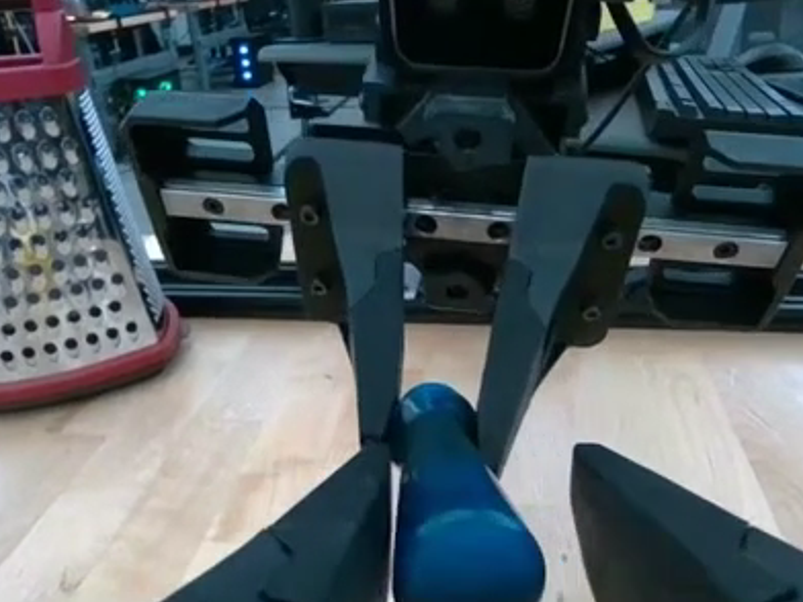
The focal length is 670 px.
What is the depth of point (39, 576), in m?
0.31
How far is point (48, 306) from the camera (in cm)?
41.1
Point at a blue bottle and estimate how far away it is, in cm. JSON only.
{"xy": [461, 541], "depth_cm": 8.1}
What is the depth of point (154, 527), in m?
0.34
